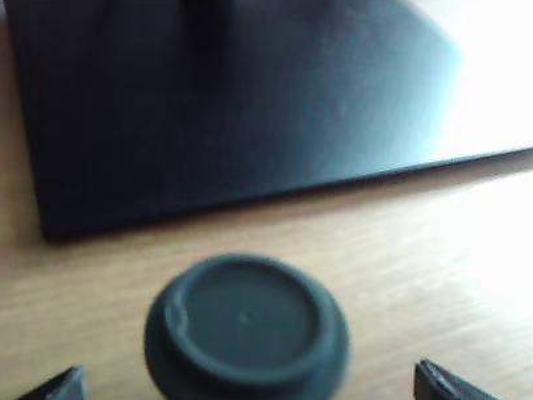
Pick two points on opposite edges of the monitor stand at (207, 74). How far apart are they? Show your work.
Real size ≈ 17.5 cm
Edges: (24, 109), (437, 31)
Apparent size = √((437 - 24)² + (109 - 31)²) = 420 px
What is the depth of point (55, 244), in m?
0.177
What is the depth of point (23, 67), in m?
0.233
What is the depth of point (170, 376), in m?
0.098
